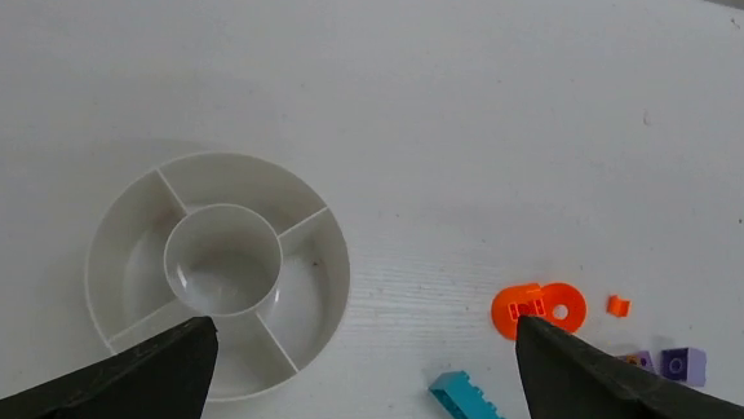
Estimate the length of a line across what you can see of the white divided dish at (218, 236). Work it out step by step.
Actual size ≈ 15.0 cm
Edges: (106, 215), (336, 328)
Size in pixels = √((336 − 106)² + (328 − 215)²) = 256 px
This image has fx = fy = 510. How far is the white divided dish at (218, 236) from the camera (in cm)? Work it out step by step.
Distance from the camera = focal length × actual size ÷ size in pixels = 510 × 15.0 ÷ 256 = 29.9 cm
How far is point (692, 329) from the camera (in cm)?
48.8
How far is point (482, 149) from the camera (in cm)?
47.3
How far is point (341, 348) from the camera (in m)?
0.395
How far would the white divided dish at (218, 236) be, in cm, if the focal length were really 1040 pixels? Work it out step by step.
Distance from the camera = focal length × actual size ÷ size in pixels = 1040 × 15.0 ÷ 256 = 60.9 cm
